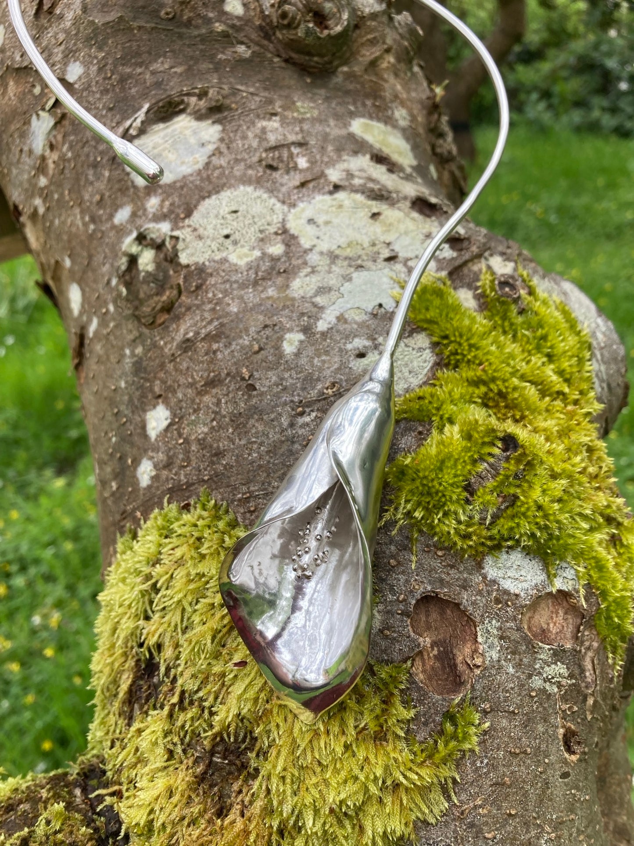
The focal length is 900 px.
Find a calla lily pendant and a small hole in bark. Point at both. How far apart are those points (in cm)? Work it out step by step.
Calla lily pendant: at (316, 554), depth: about 22.0 cm
Small hole in bark: at (445, 646), depth: about 21.6 cm
Offset in the image plane: about 3.8 cm
Depth offset = 22.0 - 21.6 = 0.4 cm
Straight-line distance = sqrt(offset in the image plane^2 + depth offset^2) = sqrt(3.8^2 + 0.4^2) = 3.8 cm
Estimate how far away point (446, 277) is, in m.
0.265
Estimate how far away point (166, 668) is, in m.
0.230
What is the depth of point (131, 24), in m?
0.286
